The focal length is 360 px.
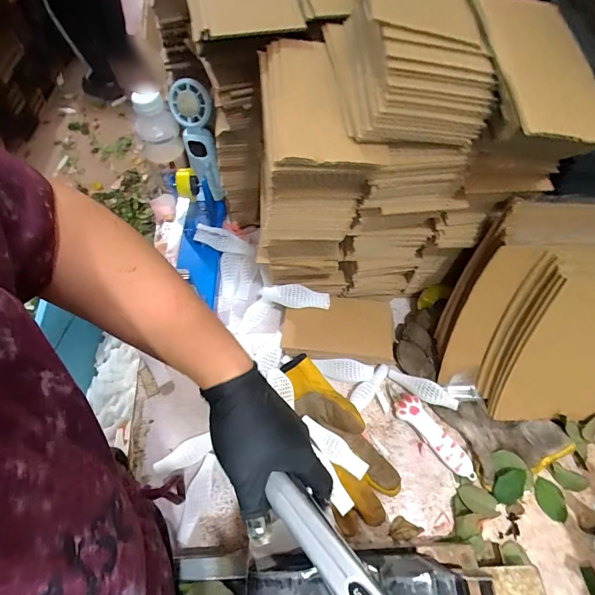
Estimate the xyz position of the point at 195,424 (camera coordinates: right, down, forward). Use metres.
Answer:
(-0.128, 0.159, 0.453)

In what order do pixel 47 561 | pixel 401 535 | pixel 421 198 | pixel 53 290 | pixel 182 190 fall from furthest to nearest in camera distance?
1. pixel 182 190
2. pixel 401 535
3. pixel 421 198
4. pixel 53 290
5. pixel 47 561

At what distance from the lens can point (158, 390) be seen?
1.578 feet

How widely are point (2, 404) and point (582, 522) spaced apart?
1.839 ft

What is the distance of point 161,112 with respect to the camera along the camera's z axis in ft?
1.77

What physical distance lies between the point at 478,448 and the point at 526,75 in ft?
1.27

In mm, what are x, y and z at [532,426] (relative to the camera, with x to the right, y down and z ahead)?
(297, 162, 457)

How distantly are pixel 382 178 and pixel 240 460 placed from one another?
24.0 centimetres

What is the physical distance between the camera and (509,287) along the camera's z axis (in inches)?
15.20

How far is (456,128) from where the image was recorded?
10.36 inches

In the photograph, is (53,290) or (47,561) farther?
(53,290)

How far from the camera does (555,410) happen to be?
1.493 feet

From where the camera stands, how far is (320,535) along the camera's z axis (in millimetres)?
242

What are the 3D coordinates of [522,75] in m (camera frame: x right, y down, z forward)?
(0.154, -0.152, 0.248)

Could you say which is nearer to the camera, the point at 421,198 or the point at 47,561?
the point at 47,561

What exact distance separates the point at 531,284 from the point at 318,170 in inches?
10.21

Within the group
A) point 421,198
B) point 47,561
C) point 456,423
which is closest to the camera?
point 47,561

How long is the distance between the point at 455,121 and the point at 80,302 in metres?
0.31

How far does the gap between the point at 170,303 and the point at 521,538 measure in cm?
45.6

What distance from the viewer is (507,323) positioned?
41.0 centimetres

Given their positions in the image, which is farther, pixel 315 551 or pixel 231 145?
pixel 231 145

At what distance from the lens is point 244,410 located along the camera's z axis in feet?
0.85

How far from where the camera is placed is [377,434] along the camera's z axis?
45.7 cm
